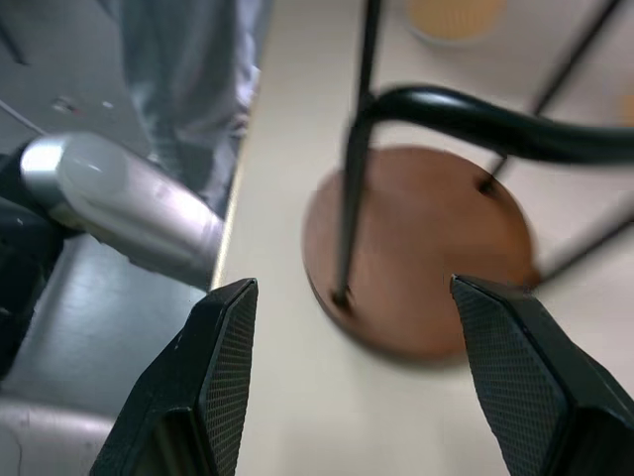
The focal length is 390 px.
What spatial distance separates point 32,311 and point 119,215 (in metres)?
0.103

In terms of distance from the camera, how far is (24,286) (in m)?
0.299

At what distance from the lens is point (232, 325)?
78mm

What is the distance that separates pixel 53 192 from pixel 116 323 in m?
0.709

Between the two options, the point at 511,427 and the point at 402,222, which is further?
the point at 402,222

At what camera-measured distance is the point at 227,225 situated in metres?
0.197

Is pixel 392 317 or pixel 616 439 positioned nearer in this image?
pixel 616 439

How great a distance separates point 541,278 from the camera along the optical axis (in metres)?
0.182

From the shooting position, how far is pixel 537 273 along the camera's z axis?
17.9 cm

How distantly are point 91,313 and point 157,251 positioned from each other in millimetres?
694

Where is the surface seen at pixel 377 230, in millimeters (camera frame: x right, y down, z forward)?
(31, -4, 185)

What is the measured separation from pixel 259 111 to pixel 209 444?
7.79 inches

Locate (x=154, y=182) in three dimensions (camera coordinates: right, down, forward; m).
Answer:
(-0.154, -0.055, 0.379)

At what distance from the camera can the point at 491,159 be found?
0.693 ft

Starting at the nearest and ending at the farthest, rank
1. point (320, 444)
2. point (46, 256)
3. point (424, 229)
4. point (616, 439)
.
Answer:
point (616, 439)
point (320, 444)
point (424, 229)
point (46, 256)

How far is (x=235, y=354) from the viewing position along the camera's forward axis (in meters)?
0.077

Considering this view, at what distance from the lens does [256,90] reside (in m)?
0.235

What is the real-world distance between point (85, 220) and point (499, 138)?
1.169 feet

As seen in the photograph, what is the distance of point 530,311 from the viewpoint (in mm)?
74

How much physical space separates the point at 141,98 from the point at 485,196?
0.617 m

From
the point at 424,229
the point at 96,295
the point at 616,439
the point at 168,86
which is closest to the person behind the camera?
the point at 616,439

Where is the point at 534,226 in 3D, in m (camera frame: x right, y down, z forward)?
(0.111, -0.006, 0.194)

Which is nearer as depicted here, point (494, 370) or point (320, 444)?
point (494, 370)
